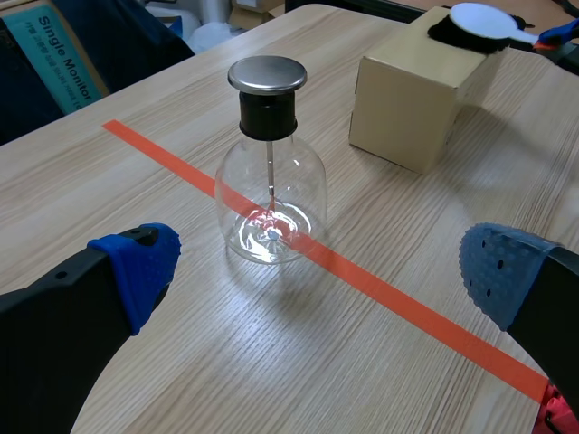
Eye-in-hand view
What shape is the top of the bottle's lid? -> The top of the lid is round.
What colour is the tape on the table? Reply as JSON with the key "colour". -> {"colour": "orange-red"}
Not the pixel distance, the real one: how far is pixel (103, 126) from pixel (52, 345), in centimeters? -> 46.3
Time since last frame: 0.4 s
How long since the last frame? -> It has been 0.4 s since the last frame.
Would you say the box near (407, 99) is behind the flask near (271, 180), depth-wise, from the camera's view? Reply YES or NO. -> YES
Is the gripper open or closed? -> The gripper is open.
